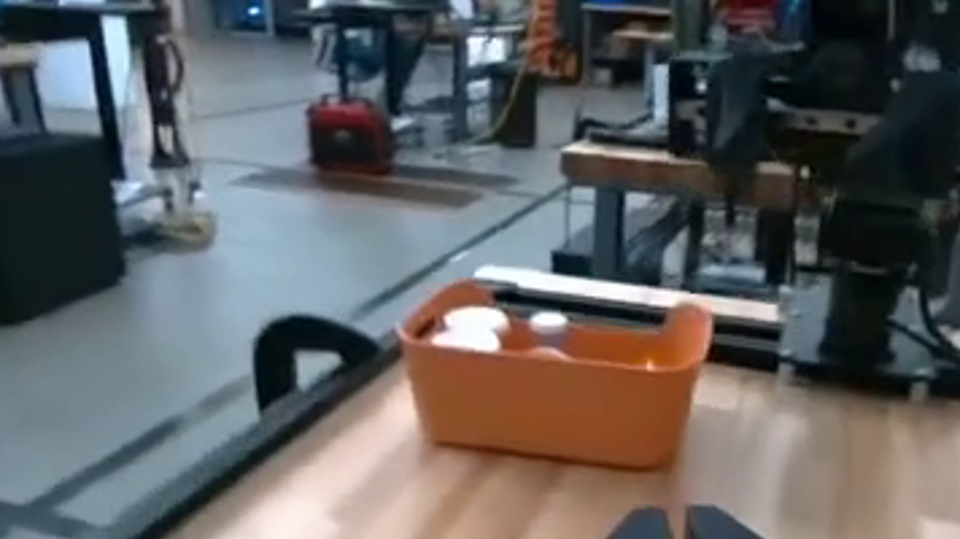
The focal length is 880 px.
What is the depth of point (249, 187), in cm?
471.1
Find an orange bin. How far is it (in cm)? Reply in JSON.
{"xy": [594, 405], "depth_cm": 54.4}
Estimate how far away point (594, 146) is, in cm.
178.5
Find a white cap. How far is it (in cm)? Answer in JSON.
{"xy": [470, 319], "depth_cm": 61.1}
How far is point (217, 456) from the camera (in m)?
0.531
